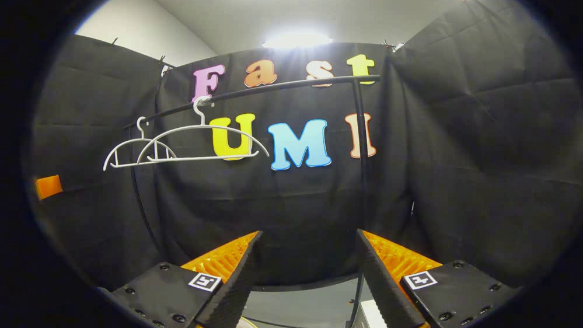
Please verify whether the lens is less than 2000 mm from the point at (151, 187). Reply YES or NO.
YES
Answer this for the image: the point at (453, 115) closer to the camera than the point at (223, 45)? Reply YES or NO.
YES
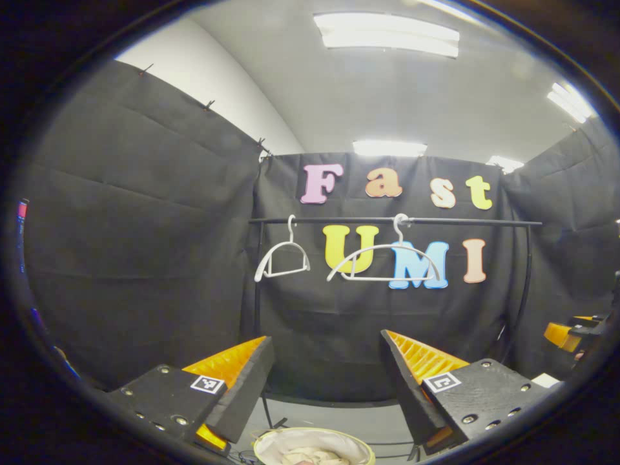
Please verify whether the lens is less than 700 mm from the point at (325, 341). Reply YES or NO.
NO
Answer this for the image: the point at (347, 98) closer to the camera than the point at (484, 203)? Reply YES or NO.
NO
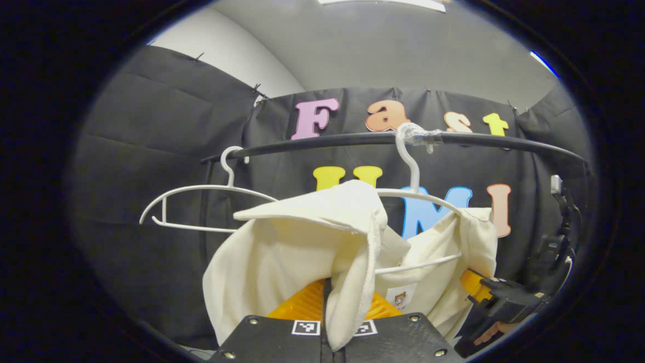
Please verify whether the lens is less than 110 mm from the rail located at (366, 139). Reply YES or NO.
NO
Answer this for the image: the point at (332, 128) closer to the camera than the cream garment located at (289, 252)? Reply YES or NO.
NO
